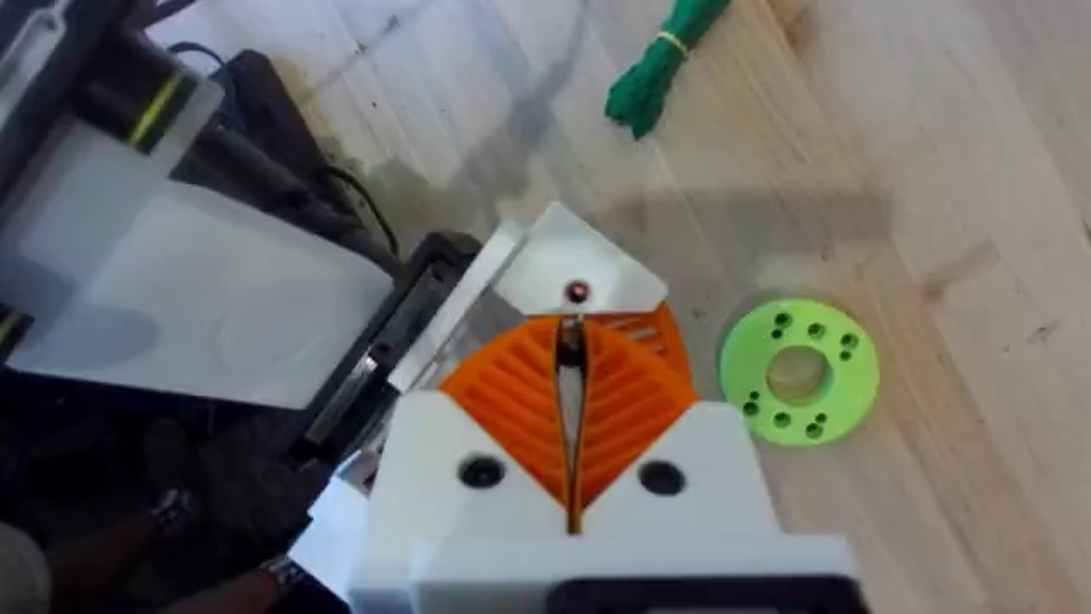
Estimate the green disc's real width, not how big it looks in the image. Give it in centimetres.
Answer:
8.9
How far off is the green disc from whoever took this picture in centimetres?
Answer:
37.1
